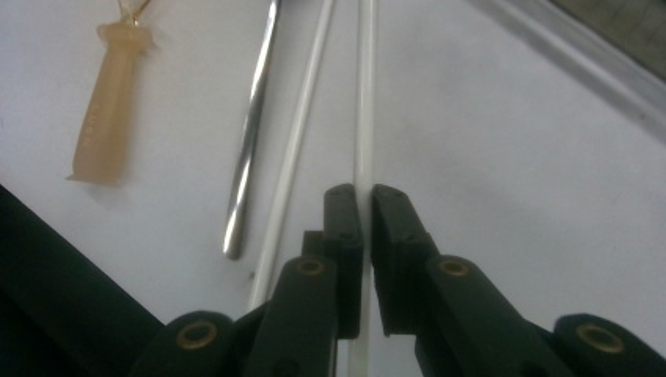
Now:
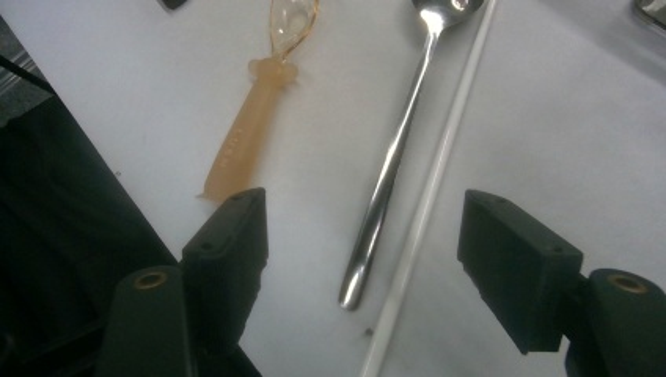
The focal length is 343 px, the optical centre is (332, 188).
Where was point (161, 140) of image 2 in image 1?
[20, 121]
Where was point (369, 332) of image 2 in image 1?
[253, 274]
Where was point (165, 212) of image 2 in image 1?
[44, 195]
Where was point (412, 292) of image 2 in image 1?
[285, 237]
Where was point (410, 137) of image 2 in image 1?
[273, 93]
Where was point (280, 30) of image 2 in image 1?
out of view
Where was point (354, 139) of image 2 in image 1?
[220, 100]
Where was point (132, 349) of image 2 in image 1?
on the gripper
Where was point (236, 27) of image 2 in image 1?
out of view
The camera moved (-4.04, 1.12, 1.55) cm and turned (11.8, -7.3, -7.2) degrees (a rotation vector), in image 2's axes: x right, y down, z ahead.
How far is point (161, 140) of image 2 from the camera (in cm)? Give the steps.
Same point in image 1: (20, 121)
Lens distortion: small
Corrected for the turn = (20, 121) rotated by (-11.8, 7.3, 7.2) degrees = (104, 164)
Parallax in x = 104 − 161 = -57 px
Pixels from centre = 104 − 332 = -228 px
Depth = (focal length × move right − pixels from centre × move ahead) ÷ parallax = (343 × (-4.04) − (-228) × 1.55) ÷ (-57) = (-1385.72 − (-353.4)) ÷ (-57) = -1032.32 ÷ (-57) = 18.1 cm
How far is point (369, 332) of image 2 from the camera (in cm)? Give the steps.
Same point in image 1: (253, 274)
Lens distortion: small
Corrected for the turn = (253, 274) rotated by (-11.8, 7.3, 7.2) degrees = (279, 342)
Parallax in x = 279 − 369 = -90 px
Pixels from centre = 279 − 332 = -53 px
Depth = (focal length × move right − pixels from centre × move ahead) ÷ parallax = (343 × (-4.04) − (-53) × 1.55) ÷ (-90) = (-1385.72 − (-82.15)) ÷ (-90) = -1303.57 ÷ (-90) = 14.5 cm
